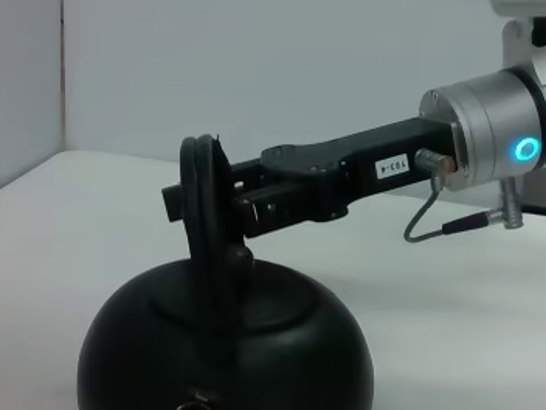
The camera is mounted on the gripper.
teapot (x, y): (227, 393)
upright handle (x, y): (203, 218)
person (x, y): Not in this picture.
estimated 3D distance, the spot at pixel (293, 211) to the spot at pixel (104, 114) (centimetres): 43.4
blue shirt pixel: No blue shirt in this image.
